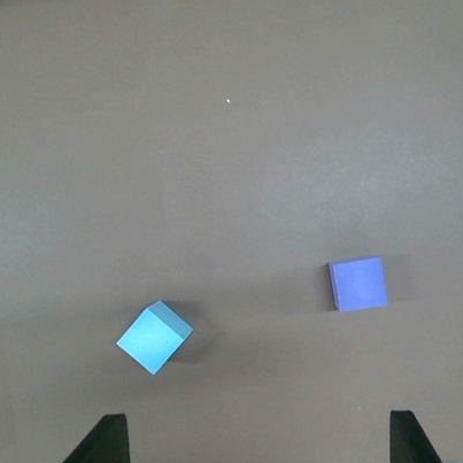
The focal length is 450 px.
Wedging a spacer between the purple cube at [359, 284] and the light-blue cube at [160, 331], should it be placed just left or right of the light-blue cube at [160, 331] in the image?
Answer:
right
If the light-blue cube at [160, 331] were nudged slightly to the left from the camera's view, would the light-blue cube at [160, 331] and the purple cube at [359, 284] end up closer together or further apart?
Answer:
further apart
